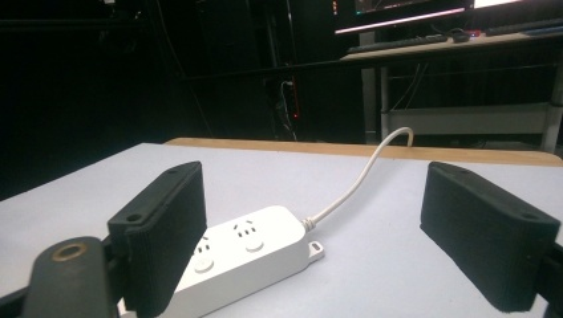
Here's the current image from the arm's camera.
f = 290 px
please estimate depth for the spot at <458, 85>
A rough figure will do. 182 centimetres.
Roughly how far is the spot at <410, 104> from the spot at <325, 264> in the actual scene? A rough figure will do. That's roughly 201 centimetres.
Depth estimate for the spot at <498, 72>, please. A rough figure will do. About 169 centimetres.
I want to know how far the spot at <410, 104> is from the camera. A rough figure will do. 201 centimetres, roughly.
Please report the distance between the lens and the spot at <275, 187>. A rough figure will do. It's 41 centimetres away.
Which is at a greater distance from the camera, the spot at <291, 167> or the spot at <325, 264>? The spot at <291, 167> is further away.
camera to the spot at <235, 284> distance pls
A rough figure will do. Its depth is about 23 centimetres.
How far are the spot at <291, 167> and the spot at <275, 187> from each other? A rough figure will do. Roughly 7 centimetres in a straight line.
